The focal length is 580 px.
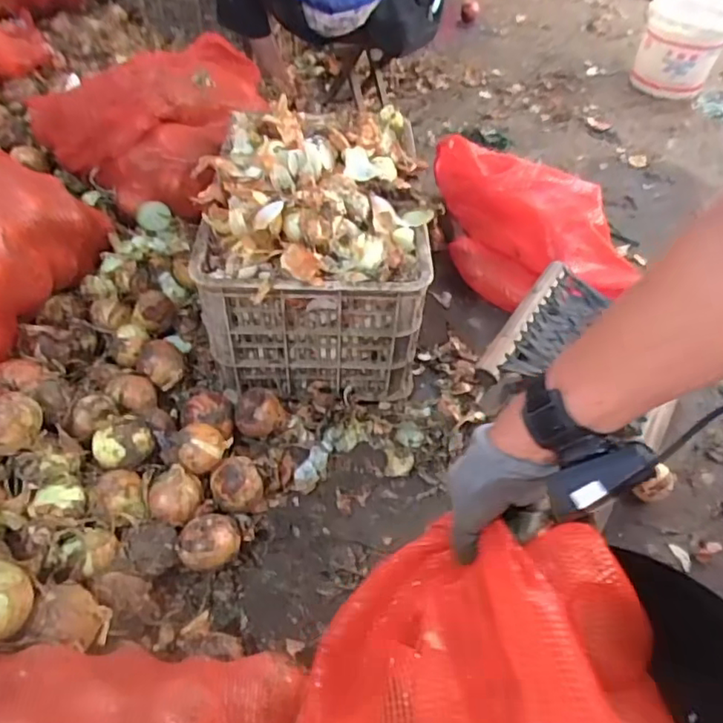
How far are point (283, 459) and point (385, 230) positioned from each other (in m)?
0.40

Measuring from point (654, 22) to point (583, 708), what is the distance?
6.584 ft

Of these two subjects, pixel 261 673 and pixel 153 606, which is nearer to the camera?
pixel 261 673

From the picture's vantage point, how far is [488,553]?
47.2 cm

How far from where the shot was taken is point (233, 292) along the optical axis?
822 mm

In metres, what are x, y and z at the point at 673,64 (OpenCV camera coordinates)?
(0.952, -0.907, 1.761)

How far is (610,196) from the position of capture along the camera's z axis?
1450mm

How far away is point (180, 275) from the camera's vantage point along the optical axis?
3.763 ft

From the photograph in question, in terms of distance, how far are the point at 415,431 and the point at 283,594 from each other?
13.00 inches

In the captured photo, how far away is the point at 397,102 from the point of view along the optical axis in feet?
5.77

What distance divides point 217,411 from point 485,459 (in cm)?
56.7

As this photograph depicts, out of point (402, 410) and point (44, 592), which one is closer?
point (44, 592)

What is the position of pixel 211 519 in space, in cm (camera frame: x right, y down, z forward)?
(-20.4, 21.5, 78.3)

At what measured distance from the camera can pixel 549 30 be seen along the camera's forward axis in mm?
2142

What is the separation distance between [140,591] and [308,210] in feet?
1.86

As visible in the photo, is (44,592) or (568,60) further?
(568,60)

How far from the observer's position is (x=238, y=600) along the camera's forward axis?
788 mm

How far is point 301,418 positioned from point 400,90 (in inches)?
48.84

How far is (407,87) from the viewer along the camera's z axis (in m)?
1.80

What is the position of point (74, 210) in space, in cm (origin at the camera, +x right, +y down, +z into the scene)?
(-51.7, -27.2, 103.9)

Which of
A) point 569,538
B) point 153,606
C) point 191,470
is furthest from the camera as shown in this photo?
point 191,470

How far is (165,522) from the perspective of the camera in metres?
0.81

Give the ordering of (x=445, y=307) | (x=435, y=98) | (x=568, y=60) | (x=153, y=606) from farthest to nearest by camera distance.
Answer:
1. (x=568, y=60)
2. (x=435, y=98)
3. (x=445, y=307)
4. (x=153, y=606)
